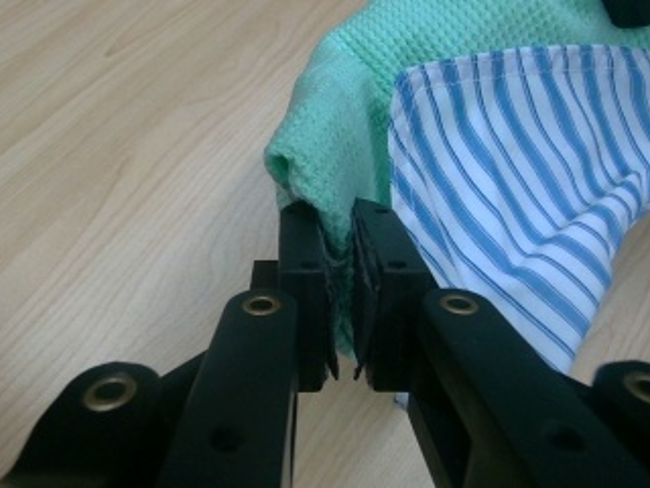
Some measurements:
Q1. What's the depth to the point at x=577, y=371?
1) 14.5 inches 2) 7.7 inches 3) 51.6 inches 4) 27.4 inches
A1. 2

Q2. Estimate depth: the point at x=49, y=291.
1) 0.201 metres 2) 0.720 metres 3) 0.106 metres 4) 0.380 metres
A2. 1

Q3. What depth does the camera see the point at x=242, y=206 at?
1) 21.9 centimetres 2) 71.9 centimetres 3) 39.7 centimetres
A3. 1

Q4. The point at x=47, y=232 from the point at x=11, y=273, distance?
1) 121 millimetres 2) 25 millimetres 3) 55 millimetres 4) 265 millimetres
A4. 2

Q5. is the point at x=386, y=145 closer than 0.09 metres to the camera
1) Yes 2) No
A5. 2

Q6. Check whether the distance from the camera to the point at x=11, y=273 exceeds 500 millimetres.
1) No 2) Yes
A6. 1

